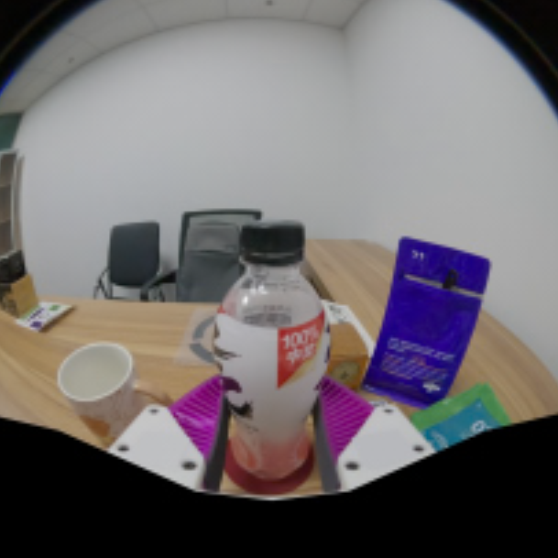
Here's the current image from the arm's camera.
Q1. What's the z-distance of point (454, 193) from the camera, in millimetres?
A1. ~612 millimetres

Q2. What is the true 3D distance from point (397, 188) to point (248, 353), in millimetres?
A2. ~1145 millimetres

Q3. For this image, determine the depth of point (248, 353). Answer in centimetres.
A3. ~9.7 centimetres

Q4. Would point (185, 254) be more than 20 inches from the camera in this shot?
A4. yes

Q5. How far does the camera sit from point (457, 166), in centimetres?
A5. ~56.6 centimetres

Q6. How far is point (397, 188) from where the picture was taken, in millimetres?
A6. ~977 millimetres

